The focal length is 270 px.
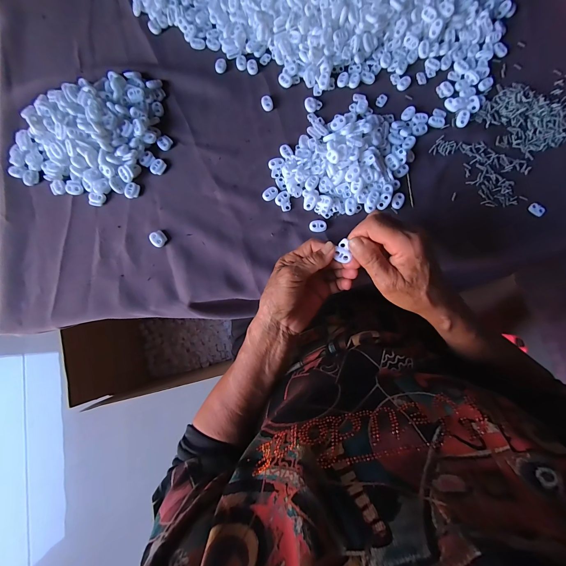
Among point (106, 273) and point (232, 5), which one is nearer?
point (106, 273)

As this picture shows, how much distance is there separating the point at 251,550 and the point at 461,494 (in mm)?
131

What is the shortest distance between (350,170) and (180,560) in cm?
40.7

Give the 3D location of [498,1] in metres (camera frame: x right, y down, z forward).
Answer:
(0.322, -0.420, 0.408)

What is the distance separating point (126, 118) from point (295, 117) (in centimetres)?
23.1

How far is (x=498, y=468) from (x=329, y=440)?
0.109 meters

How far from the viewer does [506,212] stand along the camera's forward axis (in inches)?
14.61

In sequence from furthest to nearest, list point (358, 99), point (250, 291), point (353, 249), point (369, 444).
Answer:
point (358, 99) → point (250, 291) → point (353, 249) → point (369, 444)

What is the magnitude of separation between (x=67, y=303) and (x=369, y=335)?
38.4 cm

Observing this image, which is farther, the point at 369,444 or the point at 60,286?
the point at 60,286

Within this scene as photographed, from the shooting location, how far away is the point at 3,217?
0.369 metres

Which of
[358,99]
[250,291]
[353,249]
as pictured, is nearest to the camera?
[353,249]

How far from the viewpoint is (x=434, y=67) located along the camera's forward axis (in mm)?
399

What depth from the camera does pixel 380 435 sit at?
208 mm

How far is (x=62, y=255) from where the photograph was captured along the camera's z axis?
0.364 m

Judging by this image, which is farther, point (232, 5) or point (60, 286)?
point (232, 5)

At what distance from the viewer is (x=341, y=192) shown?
1.197 feet

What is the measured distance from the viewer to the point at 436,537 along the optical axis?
5.66 inches

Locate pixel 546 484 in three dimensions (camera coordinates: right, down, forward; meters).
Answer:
(0.156, 0.120, 0.162)

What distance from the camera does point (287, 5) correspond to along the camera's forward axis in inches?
15.10

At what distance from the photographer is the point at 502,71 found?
40.1 centimetres

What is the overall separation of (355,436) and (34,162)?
0.515m

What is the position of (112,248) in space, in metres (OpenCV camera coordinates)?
(-0.228, -0.046, 0.366)
